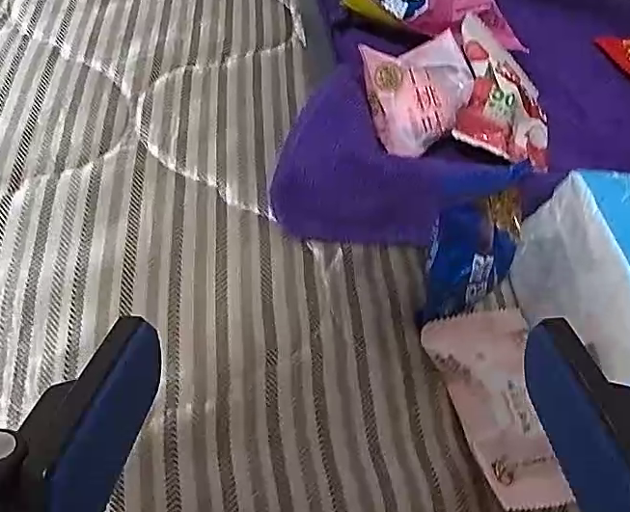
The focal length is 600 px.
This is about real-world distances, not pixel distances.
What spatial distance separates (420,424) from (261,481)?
57 millimetres

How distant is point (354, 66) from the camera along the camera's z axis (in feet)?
0.725

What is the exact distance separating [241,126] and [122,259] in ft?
0.264

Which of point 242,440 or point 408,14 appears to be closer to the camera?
point 242,440

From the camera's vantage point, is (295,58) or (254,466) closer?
(254,466)

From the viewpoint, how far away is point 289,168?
0.670 feet

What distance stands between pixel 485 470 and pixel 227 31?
0.731 feet

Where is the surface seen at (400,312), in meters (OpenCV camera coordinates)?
(0.031, 0.021, 0.212)

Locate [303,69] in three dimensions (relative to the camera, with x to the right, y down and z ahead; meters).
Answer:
(-0.006, -0.088, 0.271)

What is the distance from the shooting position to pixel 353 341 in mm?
200

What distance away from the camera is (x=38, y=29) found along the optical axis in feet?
0.775

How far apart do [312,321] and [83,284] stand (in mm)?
77

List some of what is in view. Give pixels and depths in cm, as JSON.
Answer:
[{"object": "pale pink packet", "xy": [499, 398], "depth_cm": 17.8}, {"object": "purple cloth", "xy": [557, 51], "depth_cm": 34.7}]

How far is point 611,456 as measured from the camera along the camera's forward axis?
7.5 centimetres

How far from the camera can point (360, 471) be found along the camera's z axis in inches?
6.90

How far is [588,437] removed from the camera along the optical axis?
8.3 cm

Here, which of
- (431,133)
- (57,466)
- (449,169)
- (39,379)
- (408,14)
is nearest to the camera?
(57,466)

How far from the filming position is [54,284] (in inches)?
7.03
